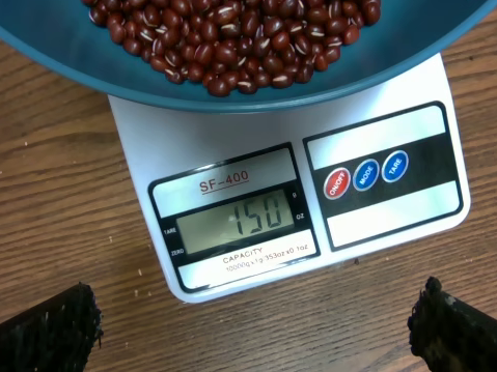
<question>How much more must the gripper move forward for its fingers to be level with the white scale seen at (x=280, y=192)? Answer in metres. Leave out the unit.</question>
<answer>0.069</answer>
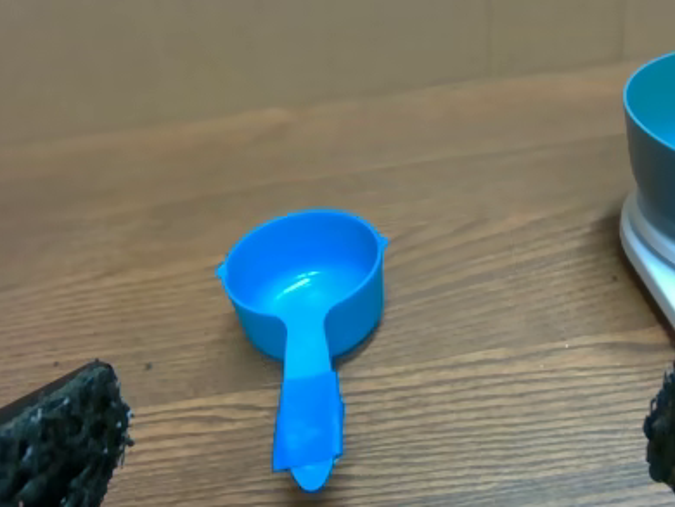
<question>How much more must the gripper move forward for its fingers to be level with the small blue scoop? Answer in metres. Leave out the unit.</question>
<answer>0.221</answer>
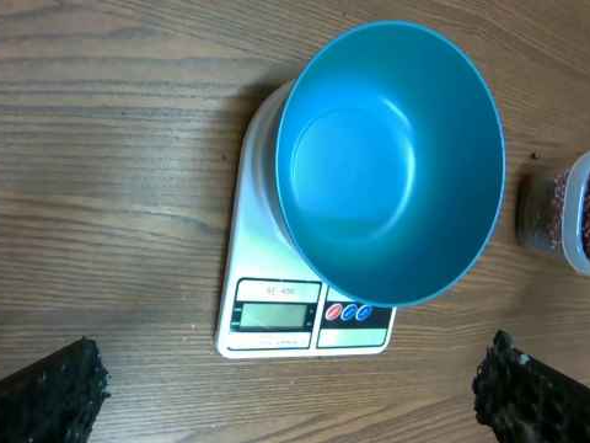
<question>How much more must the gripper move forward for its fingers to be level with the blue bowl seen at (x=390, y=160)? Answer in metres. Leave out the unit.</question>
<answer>0.226</answer>
